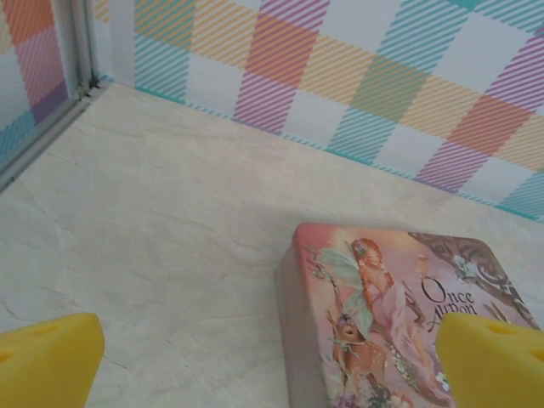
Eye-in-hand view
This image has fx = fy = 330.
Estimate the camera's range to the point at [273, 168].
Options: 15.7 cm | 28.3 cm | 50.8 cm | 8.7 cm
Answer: 50.8 cm
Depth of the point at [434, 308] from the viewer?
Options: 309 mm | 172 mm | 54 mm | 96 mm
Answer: 309 mm
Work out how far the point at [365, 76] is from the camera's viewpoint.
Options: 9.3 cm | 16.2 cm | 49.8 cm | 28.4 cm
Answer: 49.8 cm
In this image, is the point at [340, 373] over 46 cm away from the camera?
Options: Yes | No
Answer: No
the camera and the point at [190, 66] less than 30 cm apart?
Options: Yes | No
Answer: No
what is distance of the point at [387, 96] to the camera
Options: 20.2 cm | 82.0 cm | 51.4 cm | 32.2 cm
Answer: 51.4 cm
